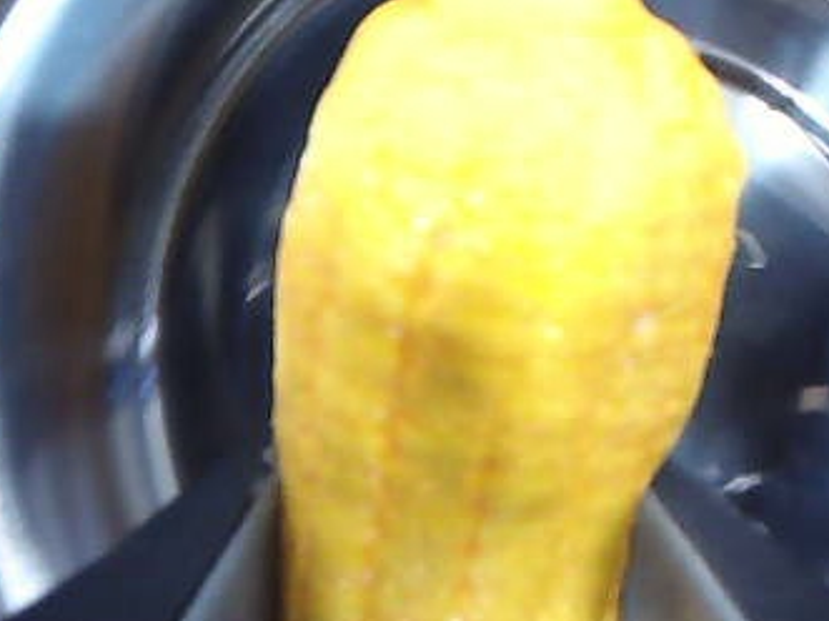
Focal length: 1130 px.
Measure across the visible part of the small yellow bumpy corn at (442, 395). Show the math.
Physical size ≈ 3.7 cm
Opposite edges: (274, 372), (681, 428)
Size in pixels = sqrt((681 - 274)^2 + (428 - 372)^2) = 411 px
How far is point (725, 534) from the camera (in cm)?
10.2
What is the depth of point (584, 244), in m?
0.090
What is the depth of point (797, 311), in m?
0.238
